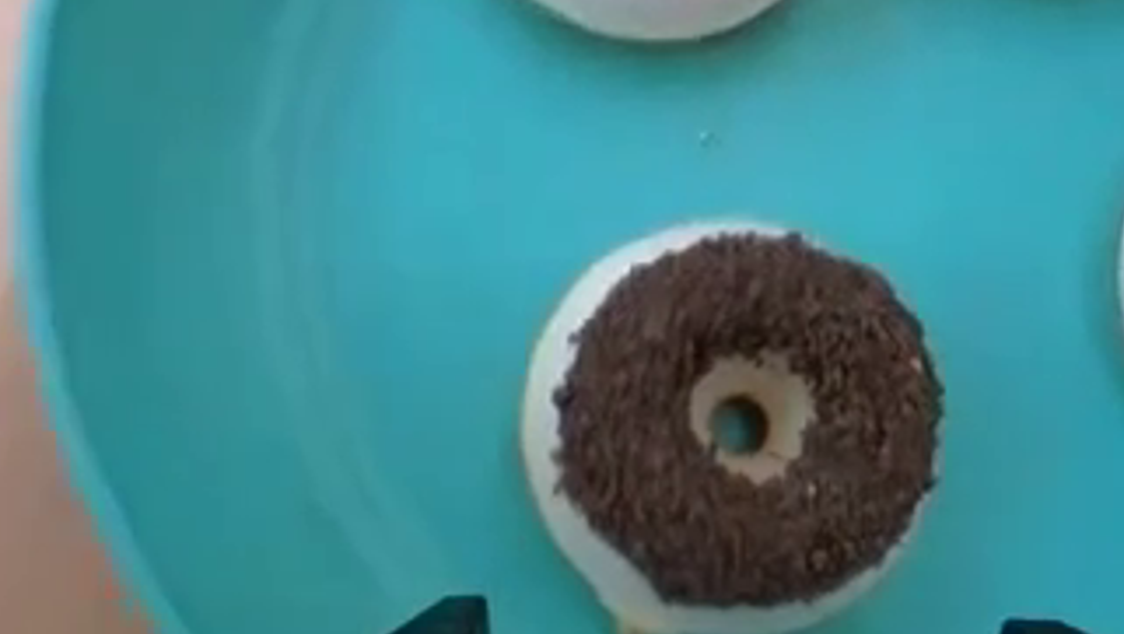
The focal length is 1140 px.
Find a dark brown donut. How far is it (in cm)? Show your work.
Position in the image: (733, 537)
Edges: (562, 418), (940, 418)
Apparent size = 940 − 562 = 378 px
Physical size ≈ 4.3 cm
Depth = focal length × physical size ÷ apparent size = 1140 × 4.3 ÷ 378 = 13.0 cm
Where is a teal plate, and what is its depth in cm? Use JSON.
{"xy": [344, 152], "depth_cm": 14.4}
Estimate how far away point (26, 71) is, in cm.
11.8
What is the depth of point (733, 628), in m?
0.13
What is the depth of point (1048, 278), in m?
0.15
